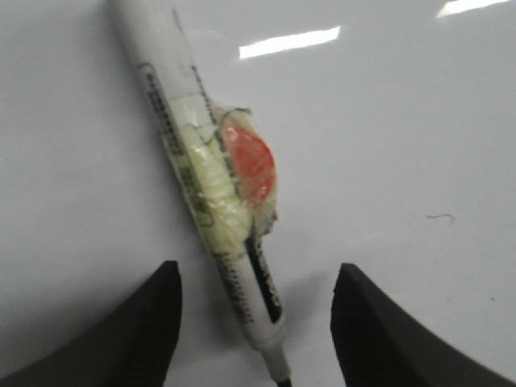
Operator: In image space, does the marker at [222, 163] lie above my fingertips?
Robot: Yes.
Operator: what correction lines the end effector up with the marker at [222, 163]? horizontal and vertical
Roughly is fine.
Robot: 1 centimeter to the left and 4 centimeters up in the gripper's own frame.
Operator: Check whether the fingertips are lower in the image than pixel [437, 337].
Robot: No.
